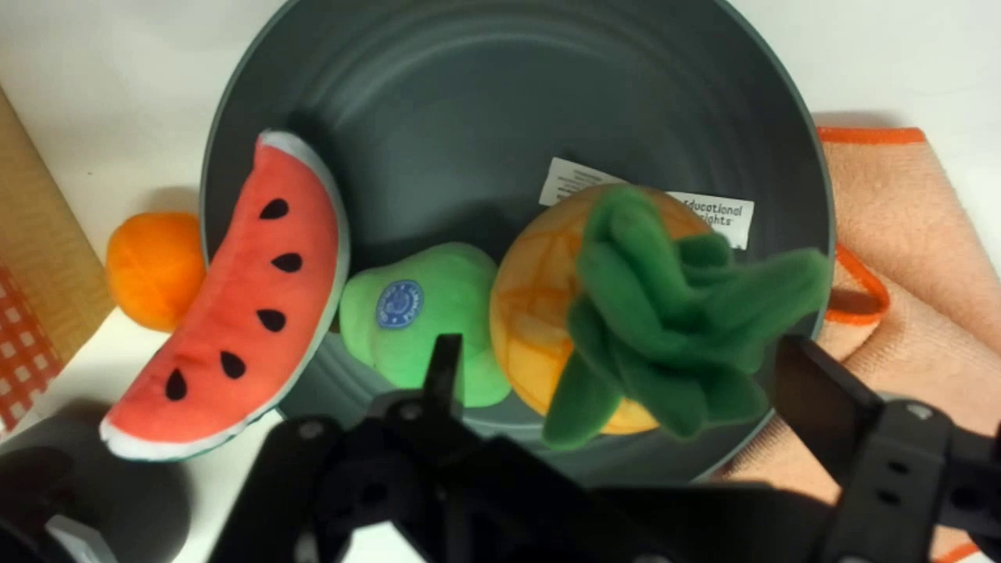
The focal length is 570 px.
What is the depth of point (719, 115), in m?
0.21
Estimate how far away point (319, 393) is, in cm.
28.1
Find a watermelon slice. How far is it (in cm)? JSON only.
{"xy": [250, 313], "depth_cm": 21.7}
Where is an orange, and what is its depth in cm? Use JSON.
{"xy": [157, 270], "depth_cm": 24.4}
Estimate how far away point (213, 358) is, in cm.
21.4
